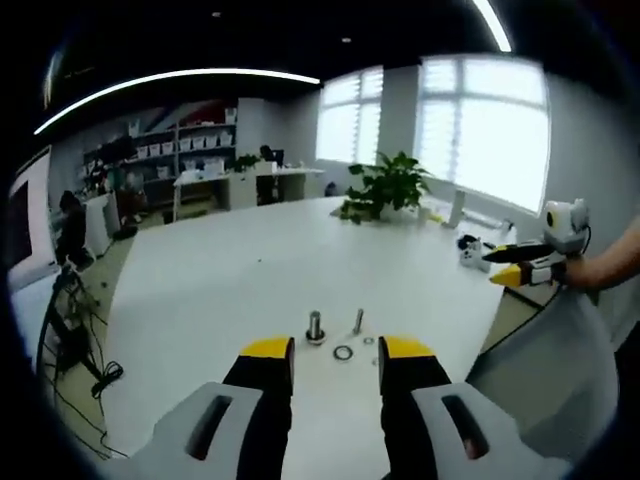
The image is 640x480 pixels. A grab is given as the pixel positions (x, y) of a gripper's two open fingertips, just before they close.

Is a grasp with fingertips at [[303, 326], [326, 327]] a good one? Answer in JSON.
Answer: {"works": true}

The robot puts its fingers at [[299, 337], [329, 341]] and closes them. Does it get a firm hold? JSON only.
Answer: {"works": false, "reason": "misses"}

